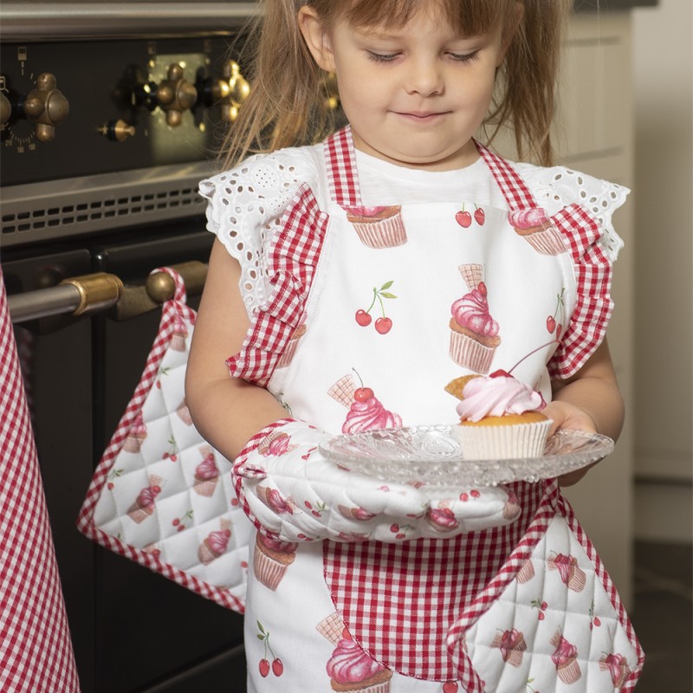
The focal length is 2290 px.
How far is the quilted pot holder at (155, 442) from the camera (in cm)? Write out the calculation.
Opposite edges: (177, 271), (88, 538)
True size ≈ 20.2 cm
Apparent size = √((177 - 88)² + (538 - 271)²) = 281 px
Distance = focal length · true size / apparent size = 2290 · 20.2 / 281 = 164.6 cm
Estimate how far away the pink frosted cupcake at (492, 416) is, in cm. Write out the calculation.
Opposite edges: (456, 426), (551, 426)
True size ≈ 5.7 cm
Apparent size = 551 - 456 = 95 px
Distance = focal length · true size / apparent size = 2290 · 5.7 / 95 = 137.4 cm
